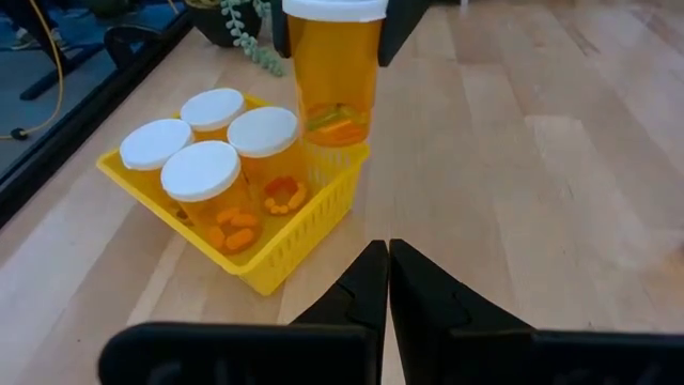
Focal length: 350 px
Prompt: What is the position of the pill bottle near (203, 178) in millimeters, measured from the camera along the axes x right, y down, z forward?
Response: (-79, -10, 194)

